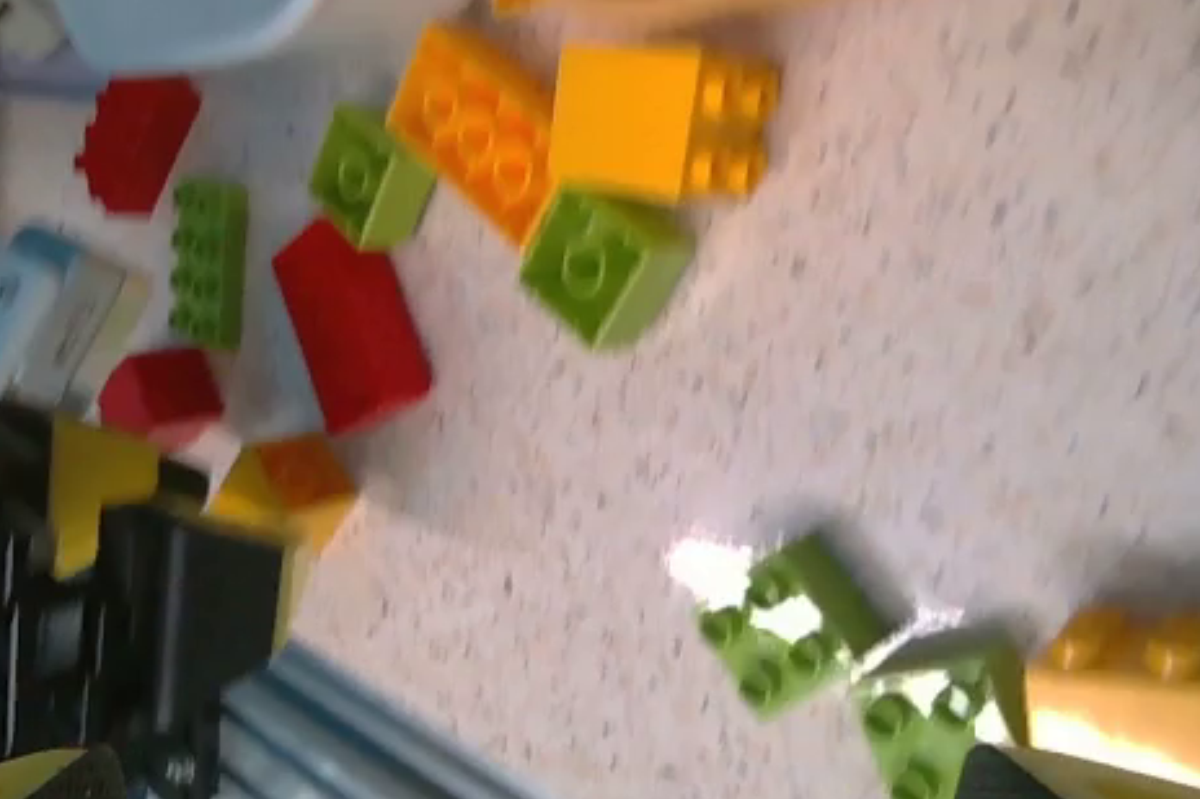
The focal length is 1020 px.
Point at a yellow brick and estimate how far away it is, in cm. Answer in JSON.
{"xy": [660, 125], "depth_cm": 22.1}
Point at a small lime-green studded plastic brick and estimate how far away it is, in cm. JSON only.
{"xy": [373, 190], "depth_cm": 30.3}
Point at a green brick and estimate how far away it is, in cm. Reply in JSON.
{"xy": [213, 210], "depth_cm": 37.2}
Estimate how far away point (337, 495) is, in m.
0.35
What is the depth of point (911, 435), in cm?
22.7
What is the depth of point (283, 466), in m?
0.35
